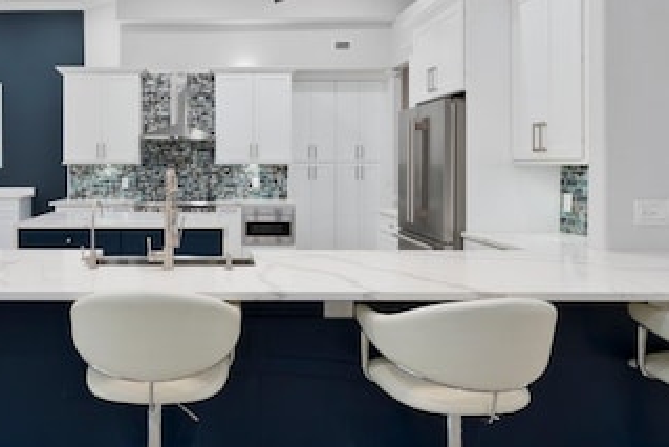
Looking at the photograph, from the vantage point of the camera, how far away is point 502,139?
14.1 ft

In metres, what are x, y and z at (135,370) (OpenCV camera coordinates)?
(-0.52, 0.38, 1.67)

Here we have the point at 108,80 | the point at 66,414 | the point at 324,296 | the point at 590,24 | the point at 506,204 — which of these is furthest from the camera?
the point at 108,80

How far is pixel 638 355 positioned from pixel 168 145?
17.8 feet

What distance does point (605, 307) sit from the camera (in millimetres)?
2494

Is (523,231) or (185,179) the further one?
(185,179)

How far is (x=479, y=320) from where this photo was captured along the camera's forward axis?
1770 millimetres

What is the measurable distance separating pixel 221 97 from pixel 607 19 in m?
4.26

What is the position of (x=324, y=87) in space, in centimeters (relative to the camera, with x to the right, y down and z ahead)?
(-14, -145, 690)

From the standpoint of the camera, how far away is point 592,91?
3.03 m

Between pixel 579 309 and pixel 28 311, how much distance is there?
1.92 m

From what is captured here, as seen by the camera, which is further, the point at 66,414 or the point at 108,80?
the point at 108,80

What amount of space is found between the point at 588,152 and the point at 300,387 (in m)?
1.83

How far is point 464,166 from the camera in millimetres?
4286

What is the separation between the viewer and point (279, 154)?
6667 mm

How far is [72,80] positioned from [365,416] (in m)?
5.24

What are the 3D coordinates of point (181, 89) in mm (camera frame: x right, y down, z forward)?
(-1609, -1410, 6563)

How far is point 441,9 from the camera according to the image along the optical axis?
15.0ft

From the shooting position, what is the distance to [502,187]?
4345 mm

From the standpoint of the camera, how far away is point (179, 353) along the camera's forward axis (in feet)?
5.50

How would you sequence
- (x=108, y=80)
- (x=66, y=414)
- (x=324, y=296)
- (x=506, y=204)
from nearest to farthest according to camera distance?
(x=324, y=296) < (x=66, y=414) < (x=506, y=204) < (x=108, y=80)

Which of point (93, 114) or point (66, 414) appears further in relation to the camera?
point (93, 114)

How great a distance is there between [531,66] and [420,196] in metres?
1.29
